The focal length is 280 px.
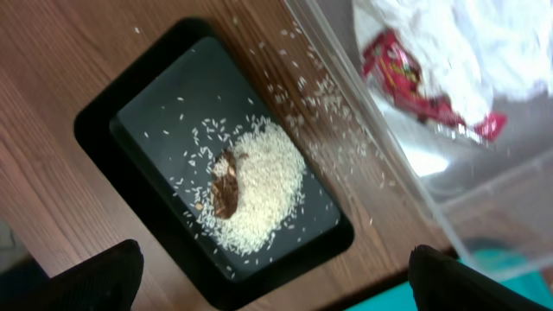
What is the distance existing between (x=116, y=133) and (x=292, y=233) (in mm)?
233

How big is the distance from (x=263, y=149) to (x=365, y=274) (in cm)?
18.9

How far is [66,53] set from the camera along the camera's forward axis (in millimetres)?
309

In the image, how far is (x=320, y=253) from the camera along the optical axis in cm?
30.0

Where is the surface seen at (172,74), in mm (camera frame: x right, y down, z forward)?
(-112, -87, 297)

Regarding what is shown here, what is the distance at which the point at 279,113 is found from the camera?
0.296 meters

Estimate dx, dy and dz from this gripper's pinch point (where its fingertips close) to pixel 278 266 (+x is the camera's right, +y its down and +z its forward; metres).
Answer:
(0.002, 0.095, 0.234)

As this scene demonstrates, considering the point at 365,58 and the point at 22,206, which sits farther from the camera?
the point at 22,206

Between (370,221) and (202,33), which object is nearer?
(202,33)

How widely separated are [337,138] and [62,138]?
323 millimetres

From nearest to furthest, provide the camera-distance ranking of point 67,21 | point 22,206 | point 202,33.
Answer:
point 202,33
point 67,21
point 22,206

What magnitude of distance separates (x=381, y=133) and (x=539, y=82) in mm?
135

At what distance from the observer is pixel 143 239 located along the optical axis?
352 millimetres

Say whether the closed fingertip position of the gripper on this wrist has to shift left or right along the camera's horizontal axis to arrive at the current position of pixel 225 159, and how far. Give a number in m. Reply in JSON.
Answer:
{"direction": "left", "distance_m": 0.054}

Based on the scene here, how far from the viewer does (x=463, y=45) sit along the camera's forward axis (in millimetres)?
221

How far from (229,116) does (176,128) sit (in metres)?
0.062

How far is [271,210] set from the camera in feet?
1.031

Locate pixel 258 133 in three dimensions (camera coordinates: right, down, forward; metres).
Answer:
(-0.021, -0.025, 0.300)

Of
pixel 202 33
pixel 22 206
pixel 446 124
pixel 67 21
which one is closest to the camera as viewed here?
pixel 446 124

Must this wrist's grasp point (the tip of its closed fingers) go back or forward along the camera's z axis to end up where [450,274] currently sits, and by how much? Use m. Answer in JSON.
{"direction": "back", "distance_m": 0.021}

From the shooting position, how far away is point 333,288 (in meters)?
0.337

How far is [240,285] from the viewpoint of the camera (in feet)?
1.131

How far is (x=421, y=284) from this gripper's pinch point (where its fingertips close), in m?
0.047

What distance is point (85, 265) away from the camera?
7.2 centimetres

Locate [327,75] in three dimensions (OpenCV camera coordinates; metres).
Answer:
(0.049, -0.082, 0.281)

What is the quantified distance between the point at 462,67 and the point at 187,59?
0.255 m
